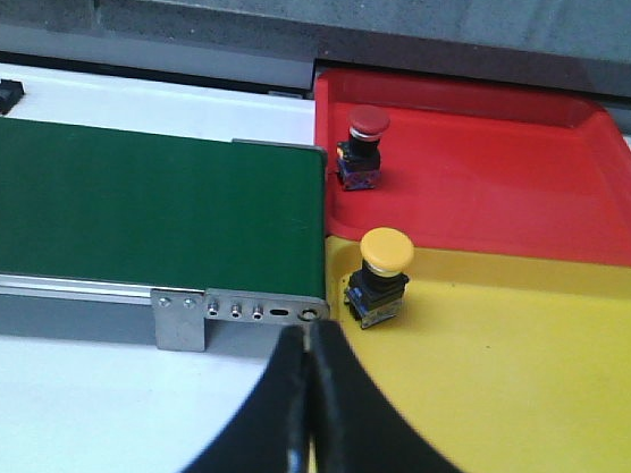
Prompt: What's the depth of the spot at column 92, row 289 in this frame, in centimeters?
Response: approx. 35.3 centimeters

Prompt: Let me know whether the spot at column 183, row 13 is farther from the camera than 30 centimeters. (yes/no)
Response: yes

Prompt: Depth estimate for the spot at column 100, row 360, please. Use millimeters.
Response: approx. 388 millimeters

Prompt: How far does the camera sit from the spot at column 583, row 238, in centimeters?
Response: approx. 52.2 centimeters

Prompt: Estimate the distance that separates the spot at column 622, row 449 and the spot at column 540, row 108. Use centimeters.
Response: approx. 37.2 centimeters

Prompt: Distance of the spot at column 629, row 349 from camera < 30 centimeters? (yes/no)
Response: no

